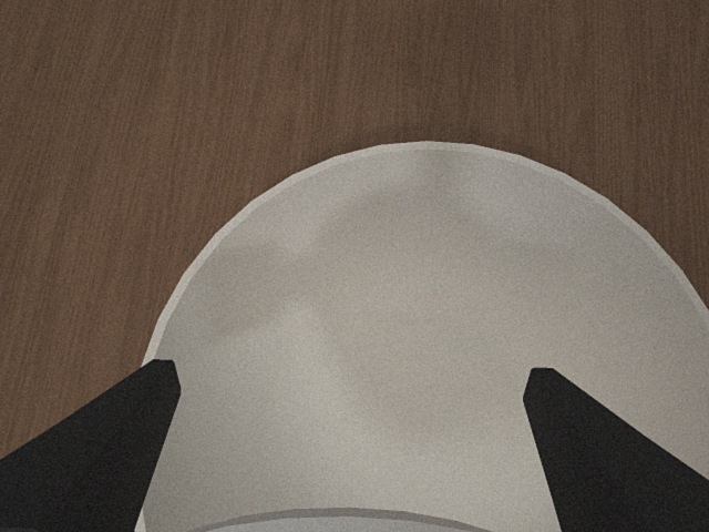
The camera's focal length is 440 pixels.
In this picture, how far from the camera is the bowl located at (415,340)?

The camera is 17.6 centimetres from the bowl located at (415,340).

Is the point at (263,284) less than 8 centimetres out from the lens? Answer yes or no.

No.

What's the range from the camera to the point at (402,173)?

15.9 centimetres, roughly.

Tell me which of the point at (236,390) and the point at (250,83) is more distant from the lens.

The farther one is the point at (250,83).

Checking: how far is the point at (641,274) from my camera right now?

Somewhere near 14.9 centimetres.

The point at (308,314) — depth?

Roughly 17.4 centimetres from the viewpoint.

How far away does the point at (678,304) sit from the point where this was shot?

14.3 centimetres from the camera.

